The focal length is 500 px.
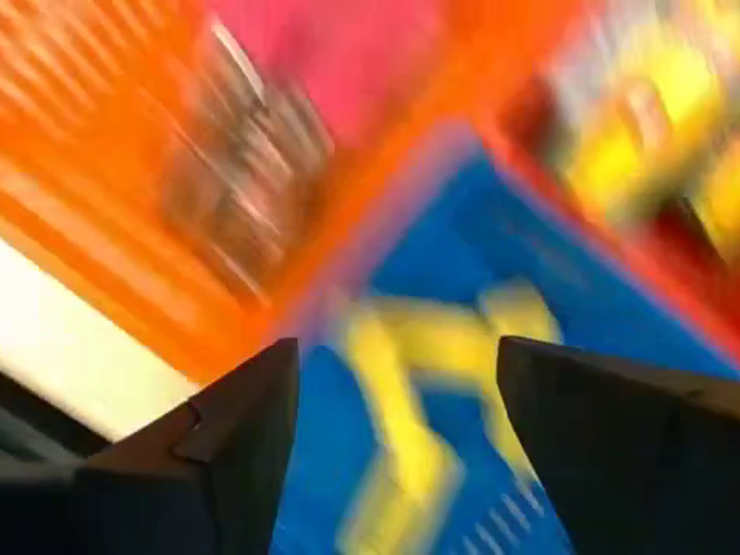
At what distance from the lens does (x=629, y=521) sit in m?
0.067

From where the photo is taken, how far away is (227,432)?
0.064m

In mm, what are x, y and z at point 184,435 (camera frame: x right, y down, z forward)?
(-24, 20, 63)

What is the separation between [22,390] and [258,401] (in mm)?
140

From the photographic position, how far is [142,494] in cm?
4.2

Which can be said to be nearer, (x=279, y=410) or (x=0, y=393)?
(x=279, y=410)

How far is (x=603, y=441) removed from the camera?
2.86 inches

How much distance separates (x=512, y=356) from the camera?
103mm

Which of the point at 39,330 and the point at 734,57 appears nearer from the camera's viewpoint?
the point at 734,57

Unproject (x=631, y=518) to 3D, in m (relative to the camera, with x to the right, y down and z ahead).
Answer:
(0.035, 0.032, 0.067)

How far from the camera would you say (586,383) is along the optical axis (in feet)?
0.262

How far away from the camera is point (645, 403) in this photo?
69 millimetres

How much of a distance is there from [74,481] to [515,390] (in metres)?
0.084

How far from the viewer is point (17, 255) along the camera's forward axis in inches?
6.37

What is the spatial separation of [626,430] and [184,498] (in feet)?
0.189

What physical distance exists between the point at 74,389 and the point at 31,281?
0.130 ft

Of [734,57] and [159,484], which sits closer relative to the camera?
[159,484]

